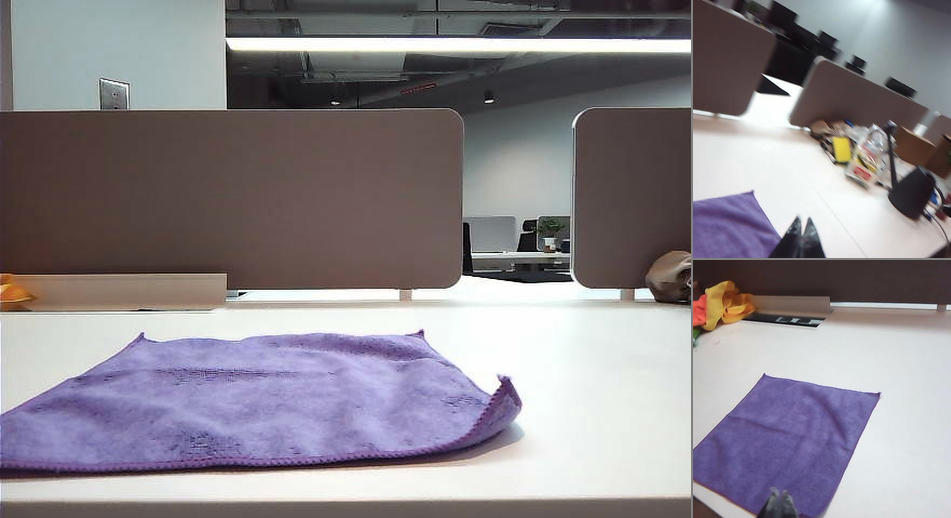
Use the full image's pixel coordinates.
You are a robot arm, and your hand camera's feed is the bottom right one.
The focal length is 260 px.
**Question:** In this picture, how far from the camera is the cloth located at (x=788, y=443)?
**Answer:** 467 mm

